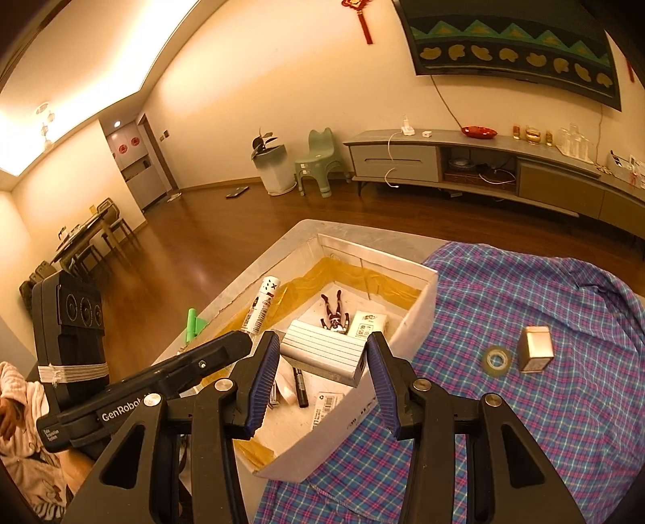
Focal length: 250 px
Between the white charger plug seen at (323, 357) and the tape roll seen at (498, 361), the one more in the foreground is the white charger plug.
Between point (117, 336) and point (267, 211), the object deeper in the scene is point (267, 211).
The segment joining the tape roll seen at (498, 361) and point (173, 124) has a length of fifteen feet.
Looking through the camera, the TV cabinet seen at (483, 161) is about four feet away.
